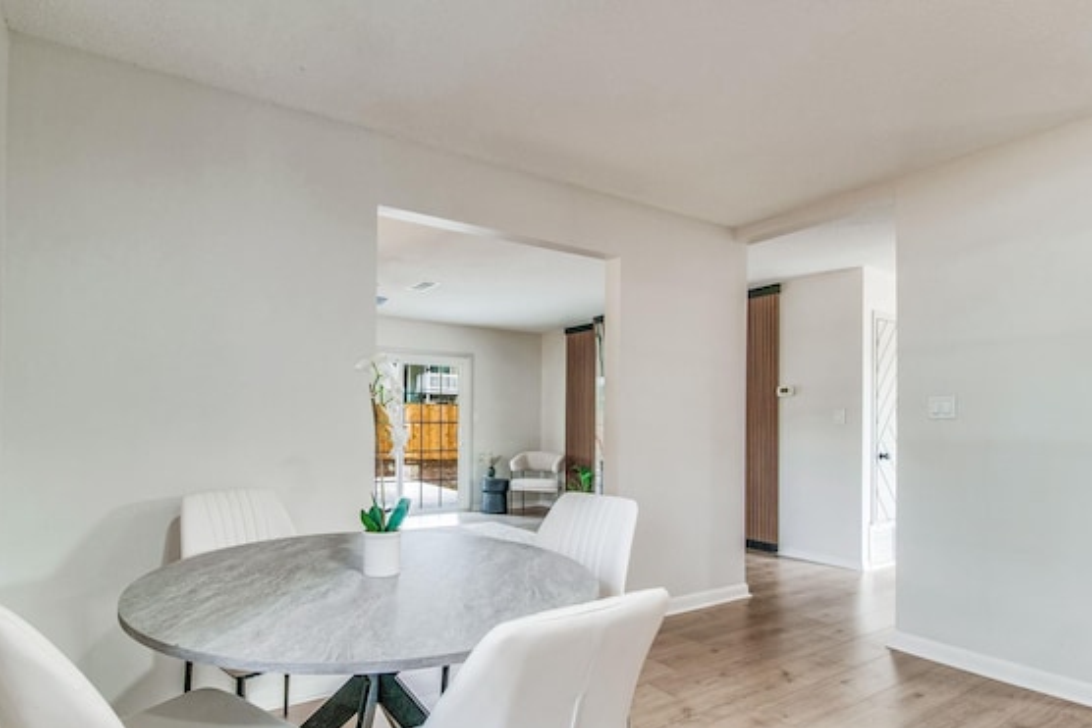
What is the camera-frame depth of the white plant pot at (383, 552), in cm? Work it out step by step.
Edges: (381, 532), (381, 577)
True size across the view ≈ 11.8 cm
Size in the image = 577 - 532 = 45 px
Focal length ≈ 580 px
Depth = focal length * true size / size in the image = 580 * 11.8 / 45 = 152.1 cm
